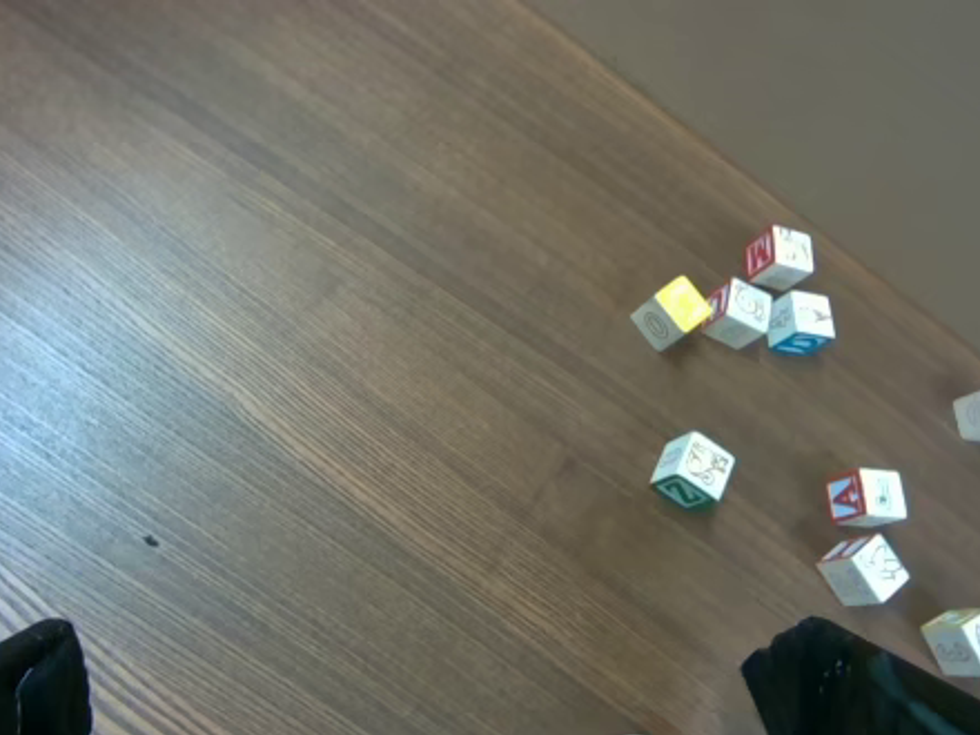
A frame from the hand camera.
Someone told to hand over the right one of the green-faced cube located at (698, 464) and the pale wooden cube located at (863, 569), as seen in this photo, gives the green-faced cube located at (698, 464). Was that wrong? Format: JSON
=> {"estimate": "yes"}
If a hand at the photo's centre retreats from the pale wooden cube located at (863, 569), does it go right or left? Format: JSON
=> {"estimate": "left"}
